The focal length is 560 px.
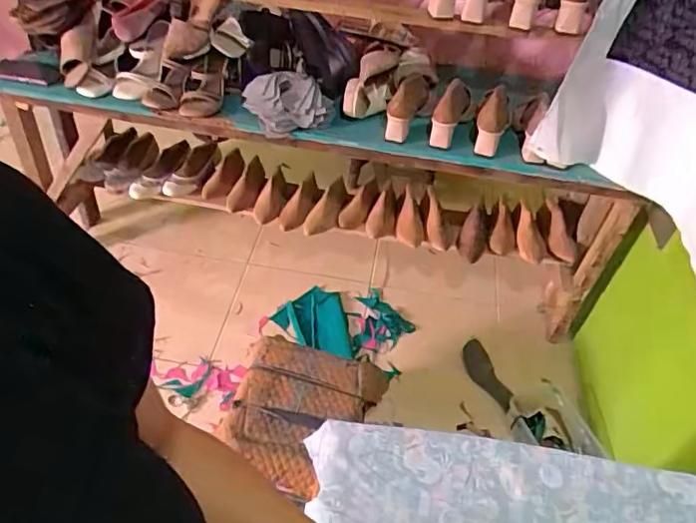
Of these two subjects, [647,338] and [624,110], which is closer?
[624,110]

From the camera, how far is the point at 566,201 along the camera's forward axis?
1.679 meters

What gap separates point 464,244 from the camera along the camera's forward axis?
5.514 ft

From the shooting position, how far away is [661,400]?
1.537 m

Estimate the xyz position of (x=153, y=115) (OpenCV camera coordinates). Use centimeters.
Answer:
(-46.7, -35.0, 135.0)

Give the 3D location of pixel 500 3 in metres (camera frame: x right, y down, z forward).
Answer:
(0.358, -0.606, 1.325)

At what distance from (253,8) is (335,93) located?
28.6 centimetres

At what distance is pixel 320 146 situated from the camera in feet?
4.281

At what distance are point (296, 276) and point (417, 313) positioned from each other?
0.410 meters

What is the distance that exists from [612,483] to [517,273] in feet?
3.929

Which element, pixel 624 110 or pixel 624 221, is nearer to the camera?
pixel 624 110

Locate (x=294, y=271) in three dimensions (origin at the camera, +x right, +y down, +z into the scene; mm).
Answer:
(-176, 35, 1863)

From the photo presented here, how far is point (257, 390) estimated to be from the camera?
3.988 feet

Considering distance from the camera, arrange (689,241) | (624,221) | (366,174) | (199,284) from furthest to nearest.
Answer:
(366,174)
(199,284)
(624,221)
(689,241)

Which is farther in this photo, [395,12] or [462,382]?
[462,382]

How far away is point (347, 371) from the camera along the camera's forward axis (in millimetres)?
1256

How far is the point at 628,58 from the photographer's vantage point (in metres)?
1.149

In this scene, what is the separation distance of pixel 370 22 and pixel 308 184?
54.2 centimetres

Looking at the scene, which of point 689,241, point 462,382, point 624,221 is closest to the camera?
point 689,241

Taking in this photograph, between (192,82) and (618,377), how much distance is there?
1393mm

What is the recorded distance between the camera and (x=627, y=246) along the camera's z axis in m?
1.414

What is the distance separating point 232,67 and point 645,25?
0.913 metres

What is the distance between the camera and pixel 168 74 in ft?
4.404
